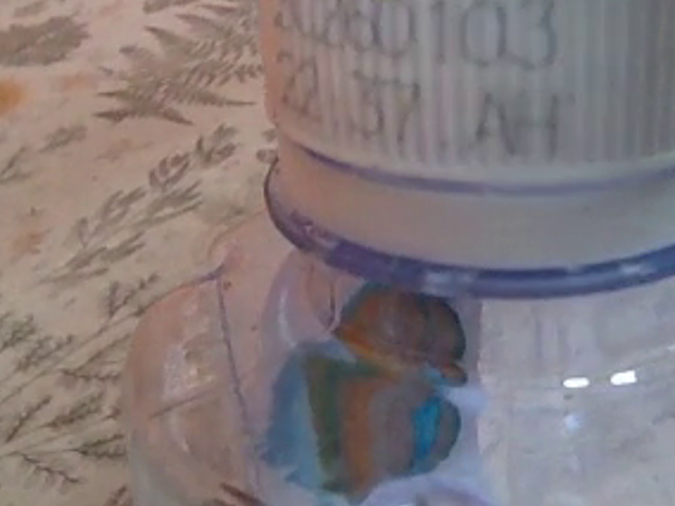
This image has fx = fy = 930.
The image puts pixel (143, 27) at a depth of 0.49 metres.
In camera coordinates, pixel (77, 224) has a depth of 0.36 metres.
When pixel (93, 357) and pixel (58, 81) are compared by camera distance, the farther is pixel (58, 81).
